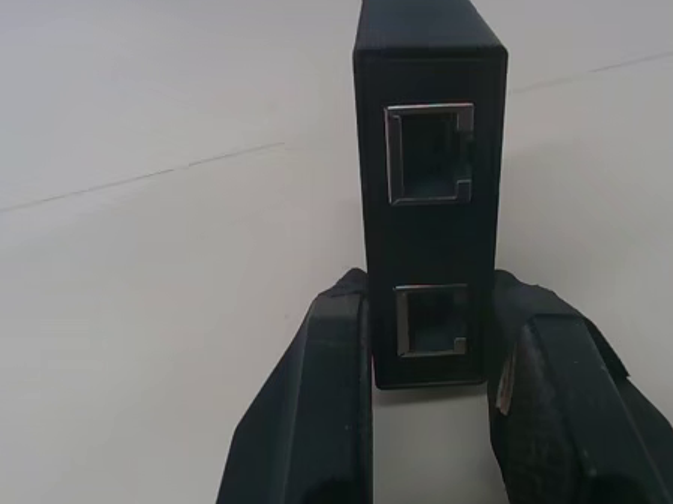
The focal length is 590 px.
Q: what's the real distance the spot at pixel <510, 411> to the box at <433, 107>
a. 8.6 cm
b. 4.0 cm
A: b
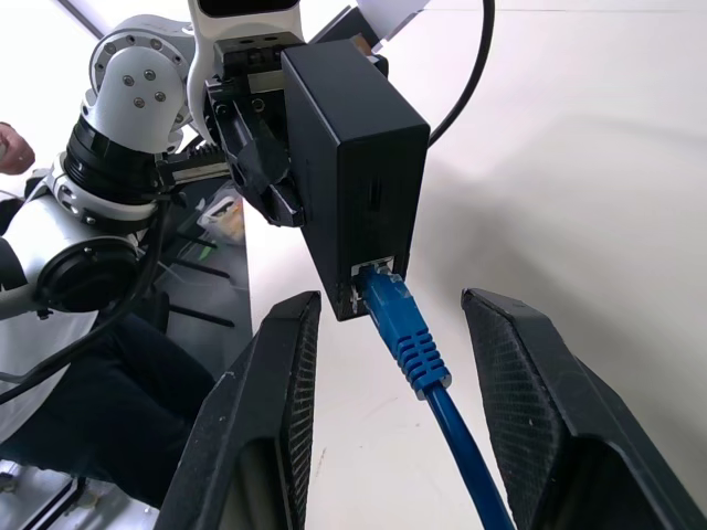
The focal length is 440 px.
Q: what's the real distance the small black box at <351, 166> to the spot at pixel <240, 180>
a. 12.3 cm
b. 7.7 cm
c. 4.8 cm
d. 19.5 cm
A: b
